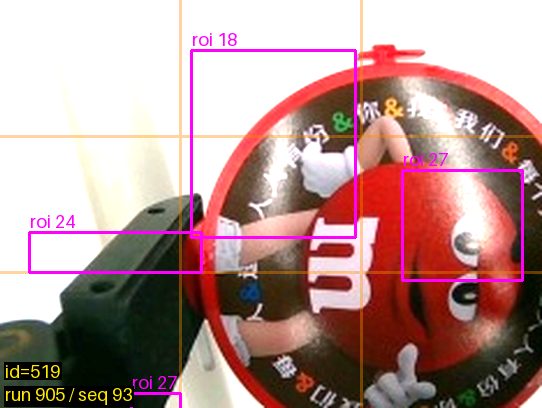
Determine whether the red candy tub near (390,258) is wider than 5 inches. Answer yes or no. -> no
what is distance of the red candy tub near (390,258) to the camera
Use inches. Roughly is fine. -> 3
